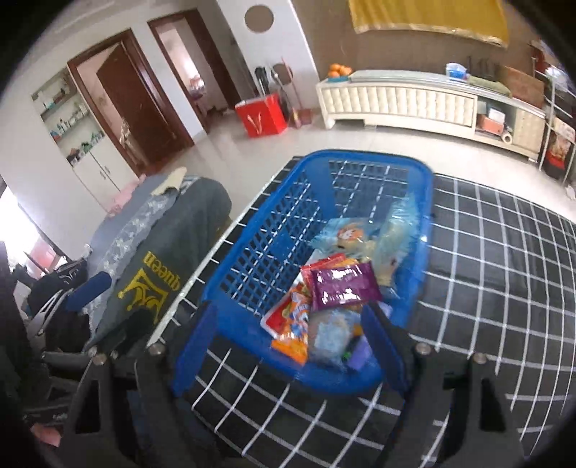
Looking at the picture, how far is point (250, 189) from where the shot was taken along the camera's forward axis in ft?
4.397

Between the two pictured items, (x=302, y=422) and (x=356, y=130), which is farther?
(x=356, y=130)

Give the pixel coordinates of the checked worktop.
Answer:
[504, 288]

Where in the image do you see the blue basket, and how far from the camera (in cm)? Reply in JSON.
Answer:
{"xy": [252, 259], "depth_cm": 28.2}

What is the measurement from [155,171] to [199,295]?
9.722ft

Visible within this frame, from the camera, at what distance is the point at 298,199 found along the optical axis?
0.329 metres

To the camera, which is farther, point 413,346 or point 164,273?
point 164,273

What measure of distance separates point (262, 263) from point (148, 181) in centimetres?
96.5

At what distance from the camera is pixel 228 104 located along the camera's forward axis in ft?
10.065

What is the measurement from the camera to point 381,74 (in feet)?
3.619

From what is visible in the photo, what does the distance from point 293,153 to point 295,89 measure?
86.2 cm

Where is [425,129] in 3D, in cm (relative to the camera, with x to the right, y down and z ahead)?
(95.2, -81.2, 115.7)

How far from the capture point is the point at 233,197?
1.349 meters

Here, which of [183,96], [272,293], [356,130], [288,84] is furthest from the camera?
[183,96]

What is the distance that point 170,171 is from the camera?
221.3 cm

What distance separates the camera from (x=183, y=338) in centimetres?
7.4

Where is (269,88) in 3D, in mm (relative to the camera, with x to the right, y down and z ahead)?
(-184, -1499, 1705)

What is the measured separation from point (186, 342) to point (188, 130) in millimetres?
3149

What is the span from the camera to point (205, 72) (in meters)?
2.639
